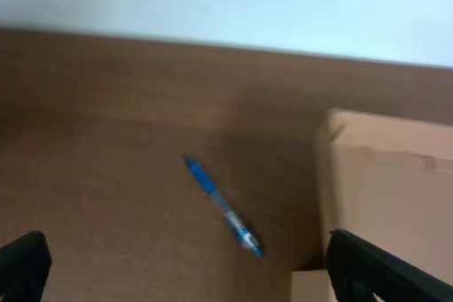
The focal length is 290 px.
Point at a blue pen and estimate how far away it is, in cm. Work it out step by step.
Pixel: (241, 232)
Endpoints: (184, 157), (258, 255)
Size in pixels = √((258 - 184)² + (255 - 157)²) = 123 px
True size ≈ 14.6 cm
Distance = focal length × true size / size in pixels = 290 × 14.6 / 123 = 34.4 cm
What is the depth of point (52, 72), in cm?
44.3
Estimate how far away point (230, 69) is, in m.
0.436
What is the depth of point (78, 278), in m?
0.317
